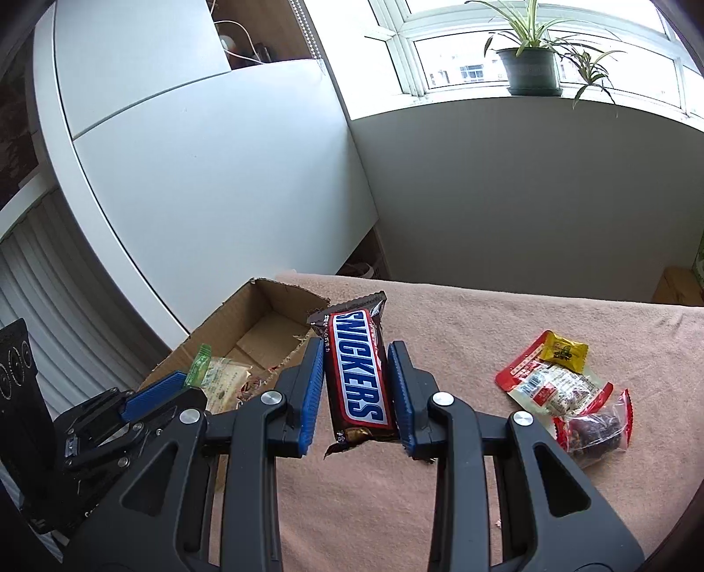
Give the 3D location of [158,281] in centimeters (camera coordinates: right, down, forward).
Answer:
(-27.5, 0.6, 31.1)

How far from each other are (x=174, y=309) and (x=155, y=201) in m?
0.16

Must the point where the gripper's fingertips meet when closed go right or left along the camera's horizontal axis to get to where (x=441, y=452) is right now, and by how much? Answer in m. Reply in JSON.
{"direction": "right", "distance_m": 0.024}

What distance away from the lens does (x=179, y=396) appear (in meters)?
0.12

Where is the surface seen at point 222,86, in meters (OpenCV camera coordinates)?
(-0.229, -0.335, 0.346)

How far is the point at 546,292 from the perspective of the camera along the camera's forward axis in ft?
2.21

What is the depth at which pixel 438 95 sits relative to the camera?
106.9cm

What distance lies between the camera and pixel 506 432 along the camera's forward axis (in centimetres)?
6.2

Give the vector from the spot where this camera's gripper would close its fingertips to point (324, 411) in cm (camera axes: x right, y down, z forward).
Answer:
(-2.9, 9.3, 11.1)

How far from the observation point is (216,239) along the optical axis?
392 millimetres

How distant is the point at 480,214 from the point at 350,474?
26.07 inches

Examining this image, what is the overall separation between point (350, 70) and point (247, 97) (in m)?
0.40

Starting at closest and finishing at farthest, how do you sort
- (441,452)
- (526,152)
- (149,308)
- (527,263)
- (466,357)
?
(441,452)
(466,357)
(149,308)
(526,152)
(527,263)

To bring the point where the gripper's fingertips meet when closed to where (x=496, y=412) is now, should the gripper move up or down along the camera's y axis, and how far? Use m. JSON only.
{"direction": "down", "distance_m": 0.076}

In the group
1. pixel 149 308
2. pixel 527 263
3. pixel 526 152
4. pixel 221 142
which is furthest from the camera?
pixel 527 263

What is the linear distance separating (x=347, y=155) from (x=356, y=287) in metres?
0.45

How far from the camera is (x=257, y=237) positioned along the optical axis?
46.3 cm

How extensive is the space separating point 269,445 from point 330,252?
1.936 feet

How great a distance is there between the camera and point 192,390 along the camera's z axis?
12.5cm

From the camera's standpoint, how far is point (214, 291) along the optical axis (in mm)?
395

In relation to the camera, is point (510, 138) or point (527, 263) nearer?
point (510, 138)

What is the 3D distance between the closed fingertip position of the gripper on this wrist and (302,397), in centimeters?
5.4

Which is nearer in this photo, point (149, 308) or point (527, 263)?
point (149, 308)

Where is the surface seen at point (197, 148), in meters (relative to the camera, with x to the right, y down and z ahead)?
(-0.244, -0.202, 0.339)

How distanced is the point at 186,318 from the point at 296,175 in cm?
35.3

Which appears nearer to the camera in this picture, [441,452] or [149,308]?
[441,452]

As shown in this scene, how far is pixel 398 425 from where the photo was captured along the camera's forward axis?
0.08 meters
